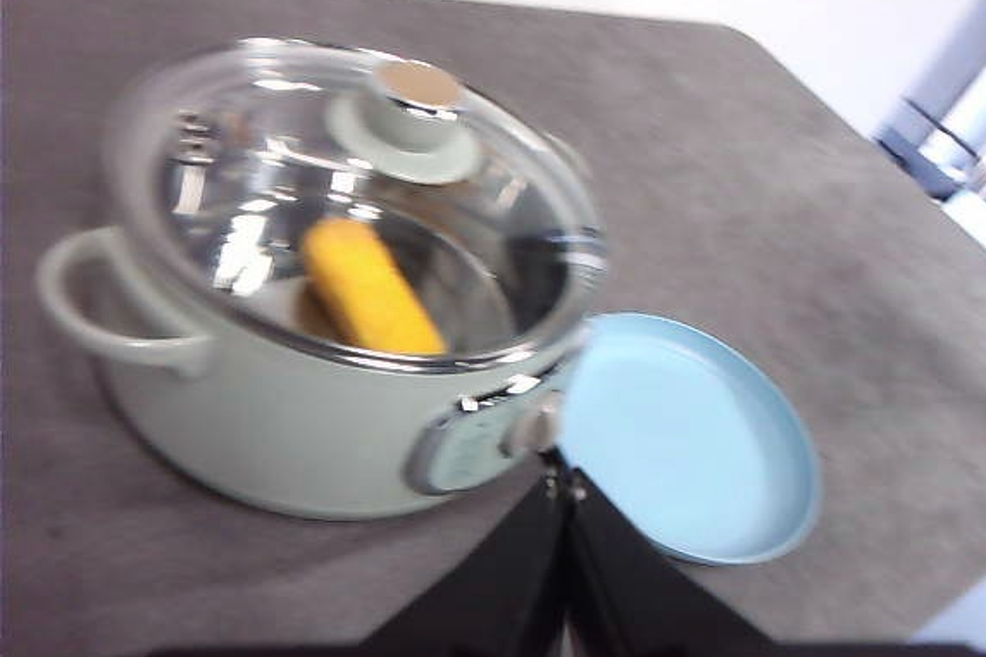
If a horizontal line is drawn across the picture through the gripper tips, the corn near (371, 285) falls above it.
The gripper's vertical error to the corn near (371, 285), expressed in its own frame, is 1.9 inches down.
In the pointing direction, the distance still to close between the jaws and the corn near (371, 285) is 11.2 inches.
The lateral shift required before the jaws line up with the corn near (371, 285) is 4.0 inches to the left.
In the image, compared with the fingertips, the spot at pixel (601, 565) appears lower.
